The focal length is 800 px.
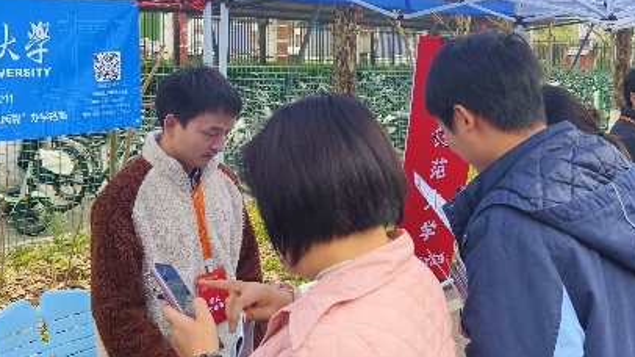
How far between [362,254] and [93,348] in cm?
214

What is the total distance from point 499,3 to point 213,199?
5.09m

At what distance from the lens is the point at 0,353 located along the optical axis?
2.73 meters

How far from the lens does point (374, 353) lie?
1.13 meters

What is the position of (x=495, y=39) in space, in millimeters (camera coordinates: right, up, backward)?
(337, 263, -1495)

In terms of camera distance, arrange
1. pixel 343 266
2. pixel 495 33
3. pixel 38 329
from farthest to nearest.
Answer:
pixel 38 329
pixel 495 33
pixel 343 266

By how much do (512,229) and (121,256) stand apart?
4.18 ft

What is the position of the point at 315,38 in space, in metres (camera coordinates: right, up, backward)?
(-0.04, 2.58, -14.69)

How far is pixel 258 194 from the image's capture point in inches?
50.9

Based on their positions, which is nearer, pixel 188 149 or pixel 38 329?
pixel 188 149

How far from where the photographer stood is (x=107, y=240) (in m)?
2.27

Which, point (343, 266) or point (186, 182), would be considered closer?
point (343, 266)

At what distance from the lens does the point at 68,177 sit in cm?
735

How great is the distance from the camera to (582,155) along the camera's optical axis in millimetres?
1368

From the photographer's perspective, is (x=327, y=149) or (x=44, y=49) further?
(x=44, y=49)

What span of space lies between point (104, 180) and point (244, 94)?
2.05 metres

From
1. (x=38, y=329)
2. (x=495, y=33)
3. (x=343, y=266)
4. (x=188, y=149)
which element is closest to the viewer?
(x=343, y=266)

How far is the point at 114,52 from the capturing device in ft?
14.1

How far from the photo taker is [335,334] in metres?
1.13

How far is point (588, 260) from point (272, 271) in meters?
5.24

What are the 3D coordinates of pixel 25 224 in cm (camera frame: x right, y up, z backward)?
(-243, -37, -695)

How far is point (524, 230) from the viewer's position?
1.31 metres

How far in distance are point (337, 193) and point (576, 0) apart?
501 cm
